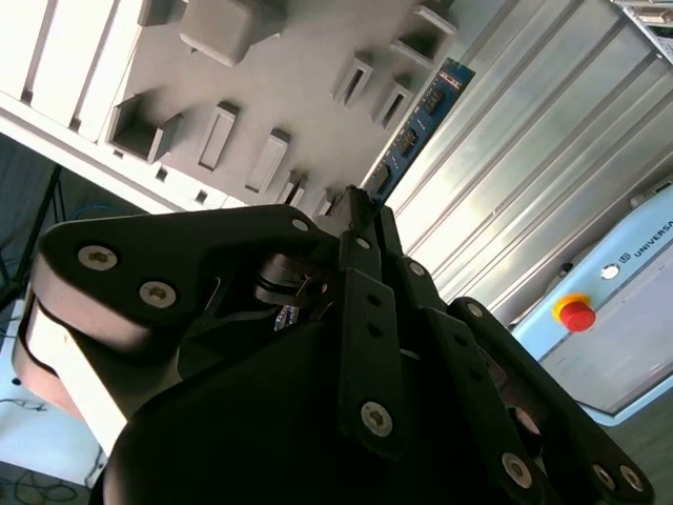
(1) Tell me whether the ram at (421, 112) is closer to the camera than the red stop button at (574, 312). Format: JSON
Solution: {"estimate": true}
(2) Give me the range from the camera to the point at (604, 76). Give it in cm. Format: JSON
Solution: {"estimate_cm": 33.1}
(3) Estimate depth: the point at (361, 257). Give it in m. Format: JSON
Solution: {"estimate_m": 0.119}
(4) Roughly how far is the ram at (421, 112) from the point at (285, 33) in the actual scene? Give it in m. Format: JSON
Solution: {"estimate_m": 0.209}
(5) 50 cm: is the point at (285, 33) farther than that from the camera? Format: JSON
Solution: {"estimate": false}
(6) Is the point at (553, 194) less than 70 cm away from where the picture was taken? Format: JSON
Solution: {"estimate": true}
